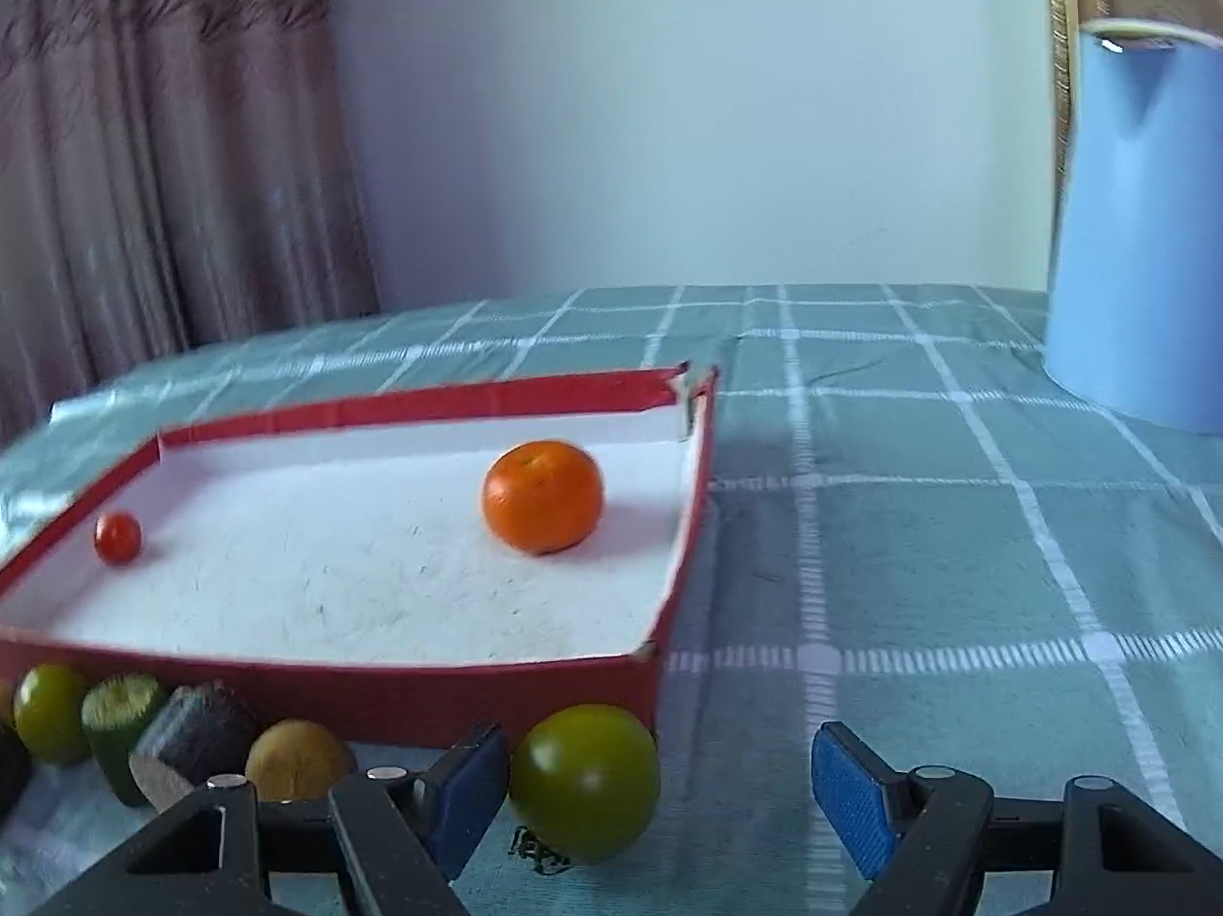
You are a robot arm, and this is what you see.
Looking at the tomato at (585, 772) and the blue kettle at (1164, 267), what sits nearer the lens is the tomato.
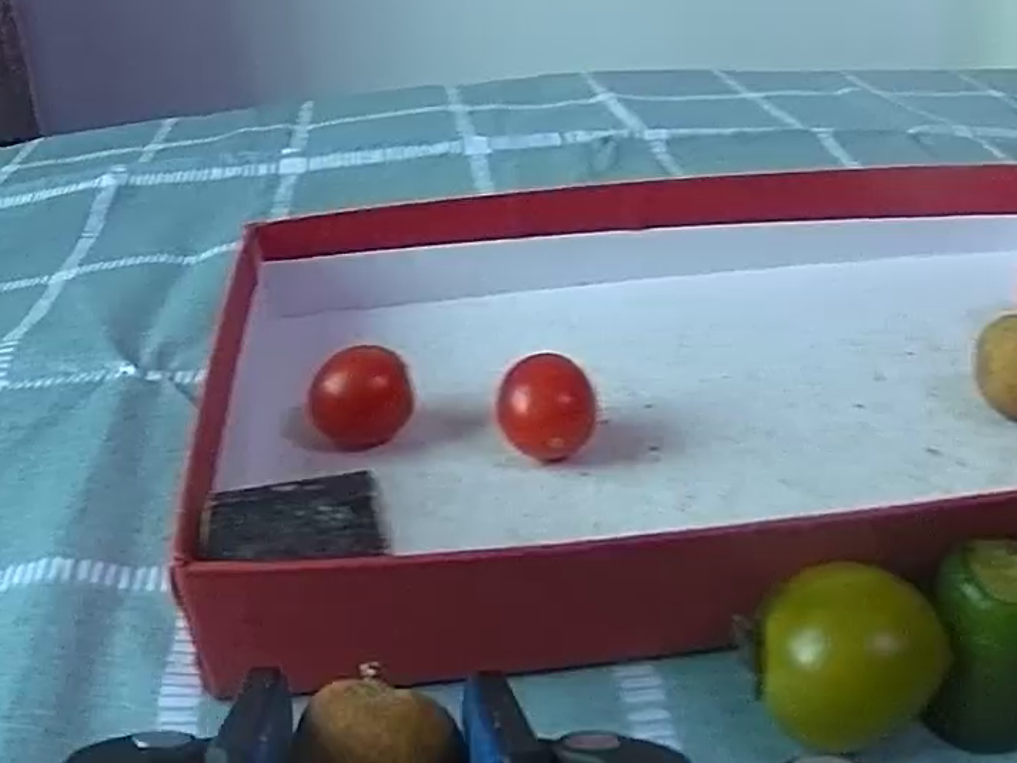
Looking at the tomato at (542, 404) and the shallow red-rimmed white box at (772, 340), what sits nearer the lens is the tomato.
